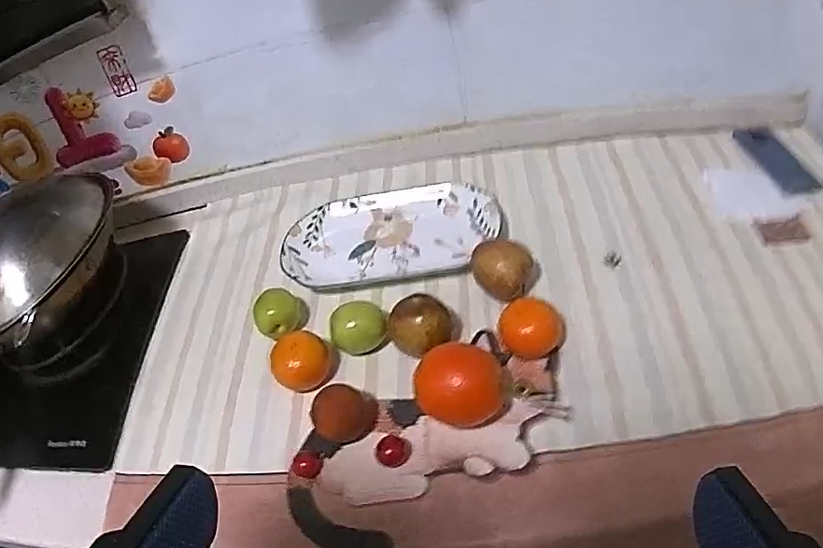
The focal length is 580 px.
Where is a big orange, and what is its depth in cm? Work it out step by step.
Pixel: (459, 384)
Endpoints: (413, 388), (503, 381)
Size in the image = √((503 - 413)² + (388 - 381)²) = 90 px
Actual size ≈ 8.0 cm
Distance from the camera = focal length · actual size / size in the image = 580 · 8.0 / 90 = 51.6 cm
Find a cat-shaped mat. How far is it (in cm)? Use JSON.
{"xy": [421, 466], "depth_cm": 51.1}
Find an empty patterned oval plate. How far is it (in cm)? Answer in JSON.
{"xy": [393, 244], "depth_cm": 70.4}
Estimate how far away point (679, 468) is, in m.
0.469
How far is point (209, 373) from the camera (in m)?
0.619
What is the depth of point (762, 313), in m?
0.560
